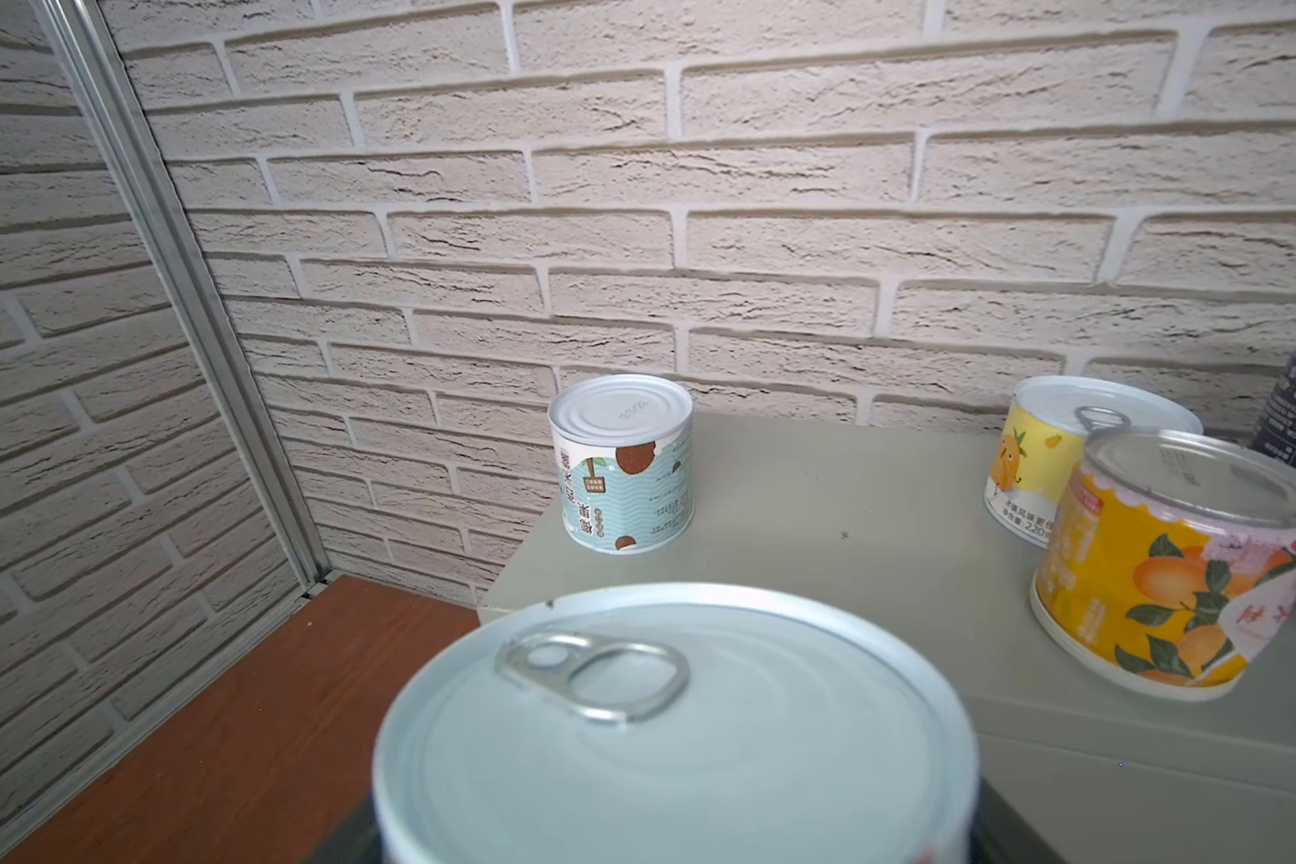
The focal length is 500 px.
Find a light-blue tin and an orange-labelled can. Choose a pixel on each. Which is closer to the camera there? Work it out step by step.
Light-blue tin: at (620, 419), depth ≈ 25.2 cm
Orange-labelled can: at (1190, 525), depth ≈ 15.9 cm
Depths: 15.9 < 25.2
Answer: orange-labelled can
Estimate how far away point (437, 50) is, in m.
0.41
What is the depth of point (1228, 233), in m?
0.32
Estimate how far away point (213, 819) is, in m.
0.48
